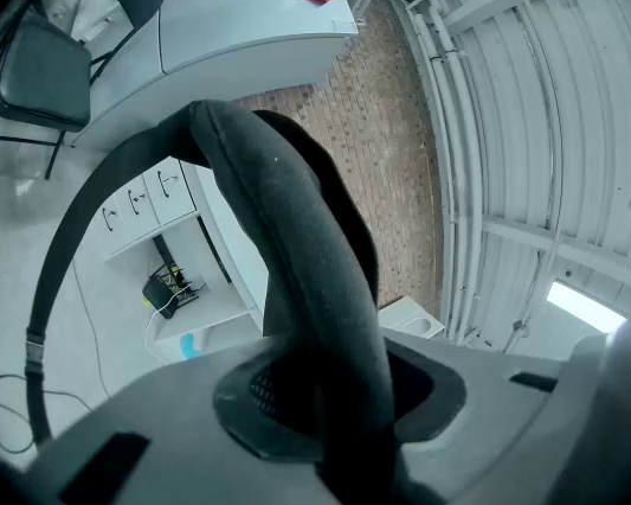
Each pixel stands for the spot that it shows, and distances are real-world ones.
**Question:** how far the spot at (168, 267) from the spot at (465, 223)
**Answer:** Roughly 2.59 metres.

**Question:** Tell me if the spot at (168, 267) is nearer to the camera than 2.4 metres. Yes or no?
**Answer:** Yes.

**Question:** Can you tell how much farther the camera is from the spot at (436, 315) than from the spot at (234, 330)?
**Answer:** Roughly 1.04 metres.

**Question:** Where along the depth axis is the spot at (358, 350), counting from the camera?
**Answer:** Roughly 0.07 metres.

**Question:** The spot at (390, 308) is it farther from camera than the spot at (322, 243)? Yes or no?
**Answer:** Yes.

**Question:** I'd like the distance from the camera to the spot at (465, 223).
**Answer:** Roughly 1.37 metres.

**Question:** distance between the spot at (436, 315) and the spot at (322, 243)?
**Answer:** Roughly 2.97 metres.

